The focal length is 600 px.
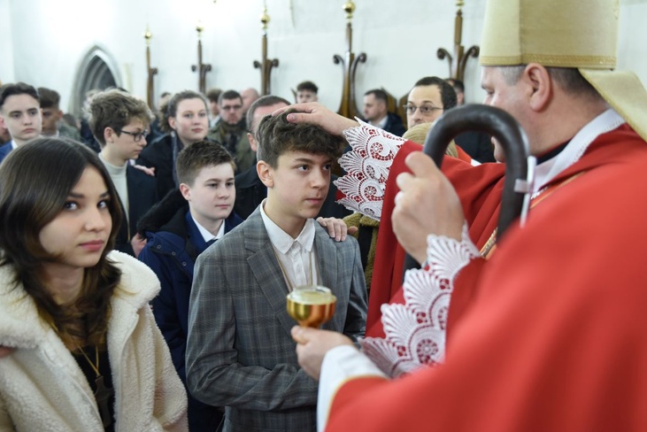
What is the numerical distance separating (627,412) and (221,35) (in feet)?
33.0

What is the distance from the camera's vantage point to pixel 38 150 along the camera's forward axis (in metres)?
1.65

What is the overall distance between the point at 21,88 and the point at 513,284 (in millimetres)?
4158

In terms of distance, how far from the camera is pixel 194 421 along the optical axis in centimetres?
249

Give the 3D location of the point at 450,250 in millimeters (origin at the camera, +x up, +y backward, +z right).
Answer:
(-66, -1142, 242)

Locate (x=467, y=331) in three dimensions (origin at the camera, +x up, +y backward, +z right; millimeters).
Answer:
(-176, -919, 220)

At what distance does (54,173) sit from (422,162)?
1.04 meters

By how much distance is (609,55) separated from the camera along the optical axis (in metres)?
1.48

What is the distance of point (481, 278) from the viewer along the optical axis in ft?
3.67

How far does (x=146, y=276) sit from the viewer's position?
1.86 metres

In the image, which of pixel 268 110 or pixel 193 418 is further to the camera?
pixel 268 110

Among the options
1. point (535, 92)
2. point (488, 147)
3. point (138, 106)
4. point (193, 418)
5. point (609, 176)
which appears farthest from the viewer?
point (488, 147)

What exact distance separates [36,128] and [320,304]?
140 inches

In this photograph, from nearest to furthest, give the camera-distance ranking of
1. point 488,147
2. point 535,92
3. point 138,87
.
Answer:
point 535,92 < point 488,147 < point 138,87

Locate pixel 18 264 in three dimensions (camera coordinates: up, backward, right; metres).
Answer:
(-0.13, -1.60, -0.81)

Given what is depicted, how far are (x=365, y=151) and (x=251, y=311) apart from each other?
66cm

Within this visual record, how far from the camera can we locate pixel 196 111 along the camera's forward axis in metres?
4.77

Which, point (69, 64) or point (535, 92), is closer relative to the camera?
point (535, 92)

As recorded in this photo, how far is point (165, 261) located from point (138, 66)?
10.2m

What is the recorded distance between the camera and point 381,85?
822 centimetres

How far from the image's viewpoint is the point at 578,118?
1450 millimetres

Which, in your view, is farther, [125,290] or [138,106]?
[138,106]

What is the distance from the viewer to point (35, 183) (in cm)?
161
